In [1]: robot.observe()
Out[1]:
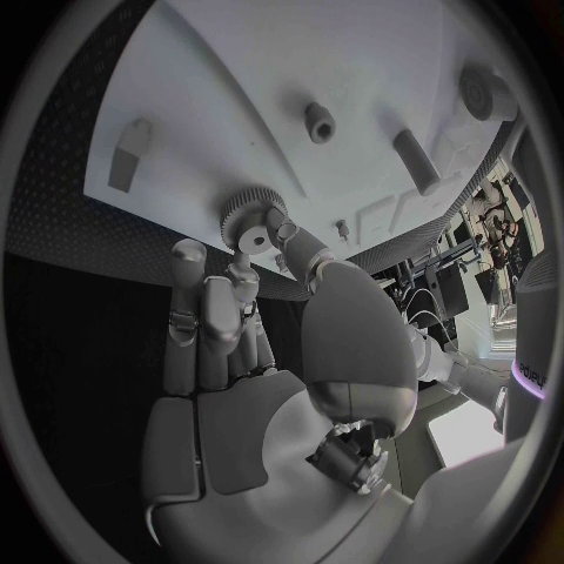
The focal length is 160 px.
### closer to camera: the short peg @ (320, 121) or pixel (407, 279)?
The short peg @ (320, 121), I think.

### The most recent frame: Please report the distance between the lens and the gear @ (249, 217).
The camera is 0.120 metres from the gear @ (249, 217).

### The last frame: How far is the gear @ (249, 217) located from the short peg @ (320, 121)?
I'd say 0.080 metres.

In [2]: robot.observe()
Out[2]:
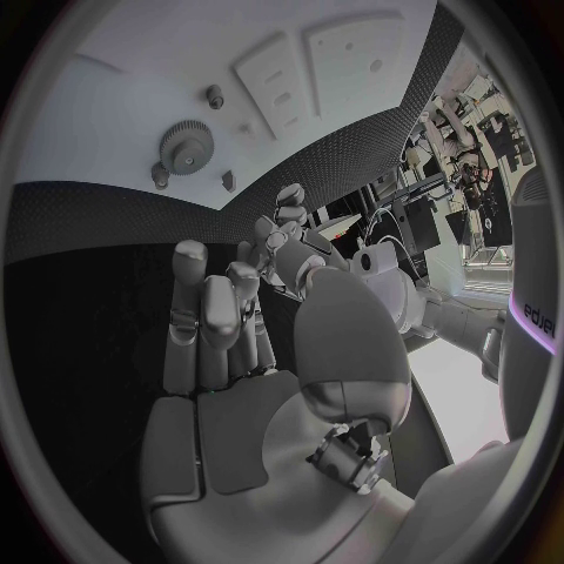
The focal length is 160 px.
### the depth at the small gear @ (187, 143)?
It's roughly 0.119 metres from the lens.

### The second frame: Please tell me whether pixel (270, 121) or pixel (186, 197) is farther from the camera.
pixel (186, 197)

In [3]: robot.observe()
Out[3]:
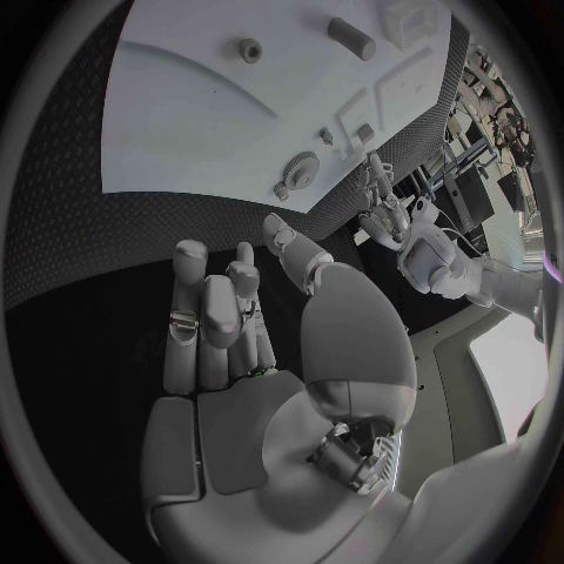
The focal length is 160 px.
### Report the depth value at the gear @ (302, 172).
Close to 0.204 metres.

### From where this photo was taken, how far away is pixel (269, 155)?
Close to 0.172 metres.

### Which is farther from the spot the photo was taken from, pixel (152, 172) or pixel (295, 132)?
pixel (295, 132)

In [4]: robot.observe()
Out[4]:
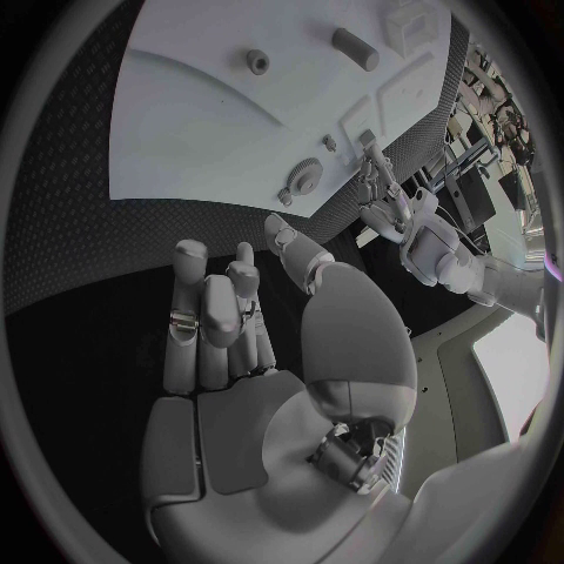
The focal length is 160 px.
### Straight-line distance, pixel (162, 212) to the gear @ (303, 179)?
approx 0.191 metres

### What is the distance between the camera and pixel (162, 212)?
Estimated at 0.150 metres.

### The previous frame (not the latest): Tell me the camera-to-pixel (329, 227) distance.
The depth is 0.627 metres.

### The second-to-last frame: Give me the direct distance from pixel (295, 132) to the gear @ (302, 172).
Roughly 0.053 metres.

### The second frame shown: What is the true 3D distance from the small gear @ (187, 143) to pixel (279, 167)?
0.187 metres or so.

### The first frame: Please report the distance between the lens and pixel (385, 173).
Maybe 0.104 metres.

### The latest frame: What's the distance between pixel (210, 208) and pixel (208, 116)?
0.109 metres

